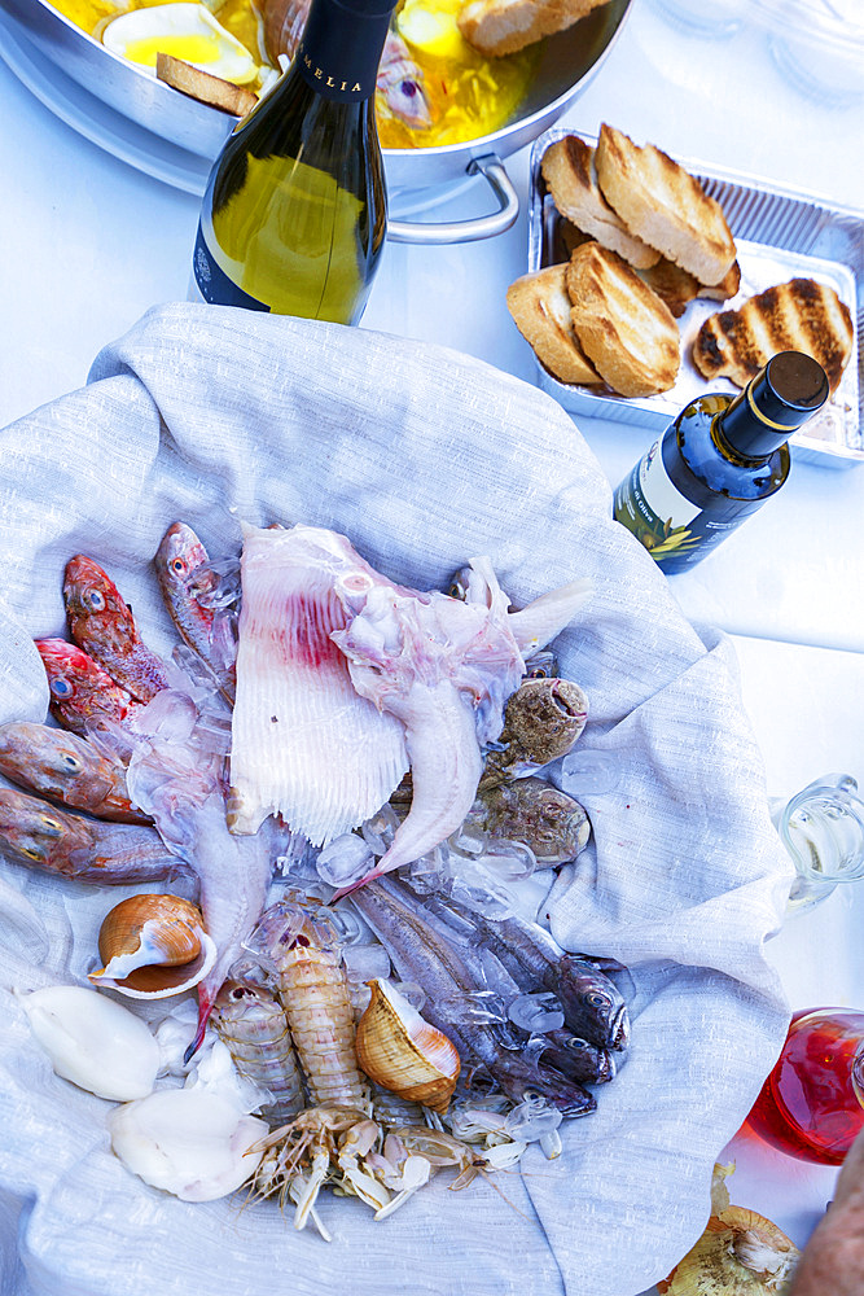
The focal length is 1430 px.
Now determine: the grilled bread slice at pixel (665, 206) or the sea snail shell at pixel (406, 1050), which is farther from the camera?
grilled bread slice
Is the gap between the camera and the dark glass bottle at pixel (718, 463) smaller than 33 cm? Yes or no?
No.
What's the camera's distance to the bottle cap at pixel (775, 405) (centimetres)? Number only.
63.4
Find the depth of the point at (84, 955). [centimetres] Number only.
61.5
